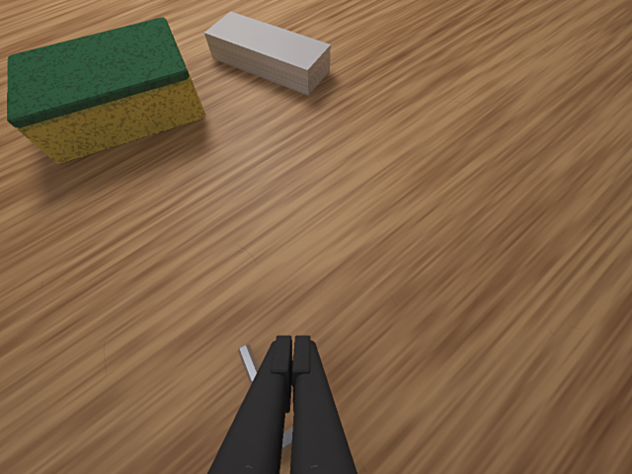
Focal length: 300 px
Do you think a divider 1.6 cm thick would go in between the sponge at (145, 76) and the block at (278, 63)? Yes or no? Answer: Yes
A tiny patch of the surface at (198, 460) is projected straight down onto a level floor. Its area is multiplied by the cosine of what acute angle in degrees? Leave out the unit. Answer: 0
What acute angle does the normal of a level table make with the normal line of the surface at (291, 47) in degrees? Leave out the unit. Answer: 0
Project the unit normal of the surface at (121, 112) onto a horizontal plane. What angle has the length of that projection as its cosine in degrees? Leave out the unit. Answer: 0
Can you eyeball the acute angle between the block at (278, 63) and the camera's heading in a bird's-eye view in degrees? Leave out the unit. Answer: 58
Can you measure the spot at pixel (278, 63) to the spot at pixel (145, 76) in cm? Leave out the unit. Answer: 8.8
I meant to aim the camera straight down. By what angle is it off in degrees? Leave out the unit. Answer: 27
